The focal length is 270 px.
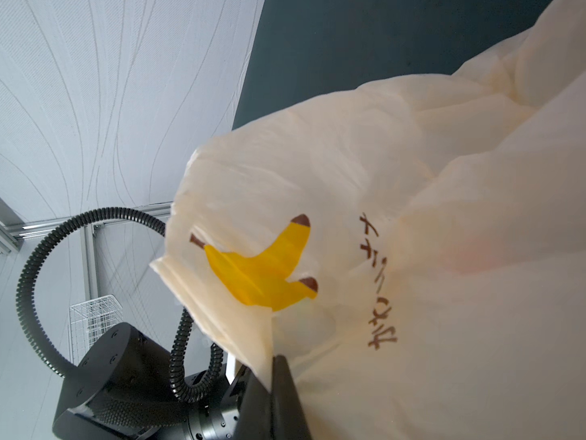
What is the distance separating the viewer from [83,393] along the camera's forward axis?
17.6cm

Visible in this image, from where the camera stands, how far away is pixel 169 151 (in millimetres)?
687

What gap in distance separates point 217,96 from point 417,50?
0.467 meters

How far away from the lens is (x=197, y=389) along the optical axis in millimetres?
210

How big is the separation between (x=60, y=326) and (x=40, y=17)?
64.2 cm

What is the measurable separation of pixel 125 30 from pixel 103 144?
26.5 cm

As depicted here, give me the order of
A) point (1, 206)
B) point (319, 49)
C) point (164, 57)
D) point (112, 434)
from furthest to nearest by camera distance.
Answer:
point (1, 206), point (164, 57), point (319, 49), point (112, 434)

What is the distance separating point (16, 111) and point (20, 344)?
520 mm

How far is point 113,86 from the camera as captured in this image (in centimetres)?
48.1

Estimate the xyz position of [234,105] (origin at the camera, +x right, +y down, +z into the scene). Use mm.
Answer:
(-145, -260, 647)

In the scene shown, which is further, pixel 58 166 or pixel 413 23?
pixel 58 166

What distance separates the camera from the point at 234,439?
0.061 meters

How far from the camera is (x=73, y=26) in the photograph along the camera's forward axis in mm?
378

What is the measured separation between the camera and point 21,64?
388 millimetres

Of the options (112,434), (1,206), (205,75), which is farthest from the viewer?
(1,206)

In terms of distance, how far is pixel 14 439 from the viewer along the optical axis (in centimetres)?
52.4

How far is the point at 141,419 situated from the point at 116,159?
626 millimetres

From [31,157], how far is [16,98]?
153mm

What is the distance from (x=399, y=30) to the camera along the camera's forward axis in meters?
0.266

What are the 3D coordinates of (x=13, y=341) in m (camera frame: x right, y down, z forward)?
(-0.681, 0.277, 0.588)

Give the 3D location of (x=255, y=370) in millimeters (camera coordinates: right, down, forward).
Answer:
(-12, 44, 83)

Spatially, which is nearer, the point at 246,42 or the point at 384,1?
the point at 384,1
